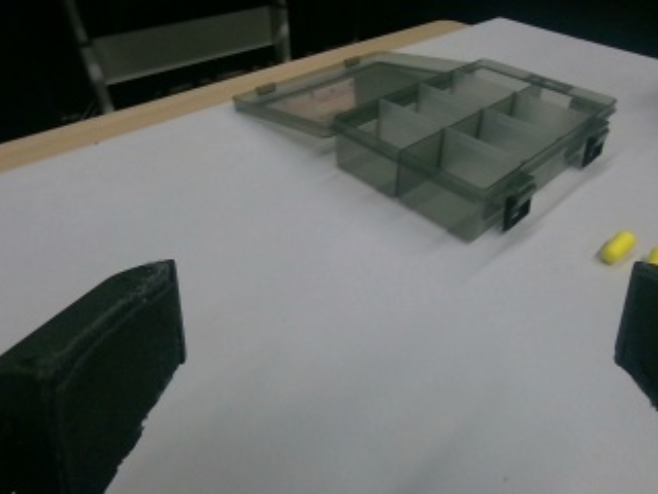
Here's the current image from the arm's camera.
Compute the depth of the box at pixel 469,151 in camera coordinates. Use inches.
11.8 inches
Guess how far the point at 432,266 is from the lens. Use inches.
10.6 inches
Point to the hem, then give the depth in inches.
No hem in view, so I can't say.
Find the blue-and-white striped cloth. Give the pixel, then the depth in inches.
There isn't a blue-and-white striped cloth in this view.
